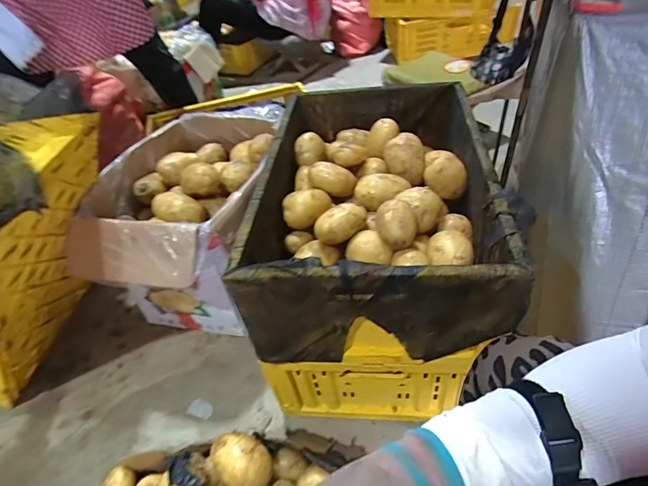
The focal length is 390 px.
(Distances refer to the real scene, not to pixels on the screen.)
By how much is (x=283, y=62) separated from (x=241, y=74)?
27.5 cm

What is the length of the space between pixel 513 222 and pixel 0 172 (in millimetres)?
776

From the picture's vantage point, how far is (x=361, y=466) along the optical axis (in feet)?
0.851

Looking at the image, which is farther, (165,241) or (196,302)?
(196,302)

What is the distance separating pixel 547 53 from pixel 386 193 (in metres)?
0.321

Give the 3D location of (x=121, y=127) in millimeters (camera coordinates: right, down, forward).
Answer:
(-816, -463, 1583)

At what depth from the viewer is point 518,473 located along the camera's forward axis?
0.273 m

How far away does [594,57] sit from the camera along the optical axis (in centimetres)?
43.3

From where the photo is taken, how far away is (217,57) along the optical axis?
77.06 inches

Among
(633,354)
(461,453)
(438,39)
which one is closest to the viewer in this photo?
(461,453)

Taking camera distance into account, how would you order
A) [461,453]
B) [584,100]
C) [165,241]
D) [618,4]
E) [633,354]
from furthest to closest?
[165,241], [584,100], [618,4], [633,354], [461,453]

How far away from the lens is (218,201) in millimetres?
949

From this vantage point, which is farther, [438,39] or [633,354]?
[438,39]

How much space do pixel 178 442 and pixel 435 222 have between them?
26.87 inches

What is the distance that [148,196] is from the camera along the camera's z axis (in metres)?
0.984

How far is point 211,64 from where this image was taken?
1.924 m

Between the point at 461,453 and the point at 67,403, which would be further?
the point at 67,403

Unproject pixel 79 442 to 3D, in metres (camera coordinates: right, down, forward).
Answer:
(-0.520, 0.425, 0.838)

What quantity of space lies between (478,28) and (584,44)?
5.871ft

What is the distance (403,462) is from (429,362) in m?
0.384

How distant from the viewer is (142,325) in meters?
1.039

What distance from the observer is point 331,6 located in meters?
2.218

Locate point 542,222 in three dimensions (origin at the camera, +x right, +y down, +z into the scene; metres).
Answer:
(0.315, -0.029, 0.569)
